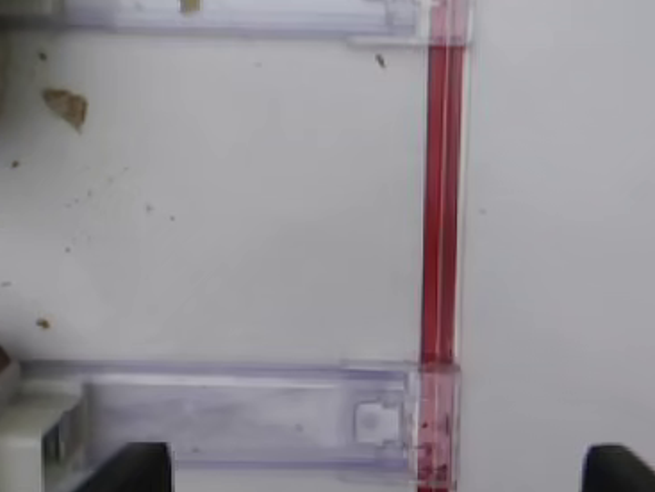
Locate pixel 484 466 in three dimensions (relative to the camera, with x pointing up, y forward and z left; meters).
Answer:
(-0.069, 0.267, -0.049)

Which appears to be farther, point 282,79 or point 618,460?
point 282,79

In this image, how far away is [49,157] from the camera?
26.3 cm

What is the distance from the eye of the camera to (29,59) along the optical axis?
25.9 cm

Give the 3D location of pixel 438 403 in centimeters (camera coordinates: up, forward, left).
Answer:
(-4.9, 26.5, -3.4)

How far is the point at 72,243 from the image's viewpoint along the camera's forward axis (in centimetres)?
26.6

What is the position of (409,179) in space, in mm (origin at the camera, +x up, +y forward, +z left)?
(20, 256, -24)

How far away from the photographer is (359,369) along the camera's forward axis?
265 mm

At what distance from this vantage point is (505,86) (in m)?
0.250

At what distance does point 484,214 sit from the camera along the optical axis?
256mm

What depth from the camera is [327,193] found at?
0.847ft

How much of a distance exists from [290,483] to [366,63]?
131 millimetres

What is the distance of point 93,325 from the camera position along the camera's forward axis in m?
0.269

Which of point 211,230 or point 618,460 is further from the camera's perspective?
point 211,230

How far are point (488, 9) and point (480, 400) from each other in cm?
11.6

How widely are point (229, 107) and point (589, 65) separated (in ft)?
0.343

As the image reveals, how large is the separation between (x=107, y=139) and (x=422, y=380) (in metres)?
0.118

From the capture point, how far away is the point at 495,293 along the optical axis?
0.850 ft

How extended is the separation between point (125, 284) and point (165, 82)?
0.200 feet

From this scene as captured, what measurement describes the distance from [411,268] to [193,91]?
8.2 centimetres
